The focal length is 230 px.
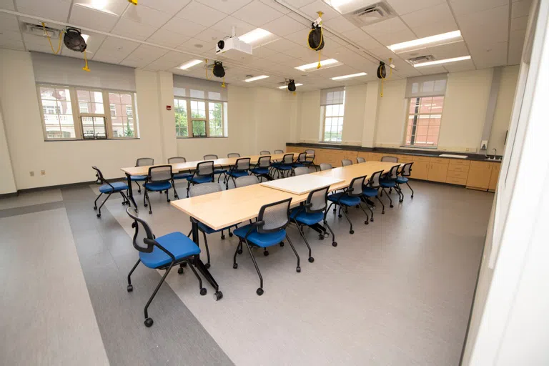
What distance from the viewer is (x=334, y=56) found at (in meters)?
5.46

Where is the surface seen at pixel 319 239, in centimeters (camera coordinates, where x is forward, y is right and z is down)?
(348, 68, 87)

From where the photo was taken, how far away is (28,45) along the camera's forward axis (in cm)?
488

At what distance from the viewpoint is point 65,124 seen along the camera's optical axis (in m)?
6.02

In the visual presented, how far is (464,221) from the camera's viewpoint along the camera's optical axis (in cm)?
426

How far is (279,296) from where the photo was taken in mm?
2244

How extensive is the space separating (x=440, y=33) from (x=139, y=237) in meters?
5.71

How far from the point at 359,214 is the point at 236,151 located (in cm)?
653

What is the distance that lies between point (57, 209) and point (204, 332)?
461cm

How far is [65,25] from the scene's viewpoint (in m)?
3.93

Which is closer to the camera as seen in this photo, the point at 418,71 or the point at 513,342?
the point at 513,342

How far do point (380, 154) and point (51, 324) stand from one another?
28.7 ft

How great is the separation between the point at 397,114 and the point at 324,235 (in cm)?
663

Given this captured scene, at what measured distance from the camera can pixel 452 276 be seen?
261cm

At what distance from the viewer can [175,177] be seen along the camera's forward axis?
502cm

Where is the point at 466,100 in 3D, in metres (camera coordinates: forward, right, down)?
(6.73, 5.66, -2.44)

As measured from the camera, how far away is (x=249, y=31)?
4.26m

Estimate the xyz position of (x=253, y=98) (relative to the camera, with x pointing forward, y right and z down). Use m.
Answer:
(9.66, -0.89, -3.59)

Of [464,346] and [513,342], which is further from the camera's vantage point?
[464,346]

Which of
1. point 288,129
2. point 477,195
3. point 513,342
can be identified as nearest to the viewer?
point 513,342

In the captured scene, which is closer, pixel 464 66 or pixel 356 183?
pixel 356 183

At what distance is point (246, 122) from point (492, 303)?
9.74 metres

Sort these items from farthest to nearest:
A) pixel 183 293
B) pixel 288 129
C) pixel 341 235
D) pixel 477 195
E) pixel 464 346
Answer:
pixel 288 129, pixel 477 195, pixel 341 235, pixel 183 293, pixel 464 346
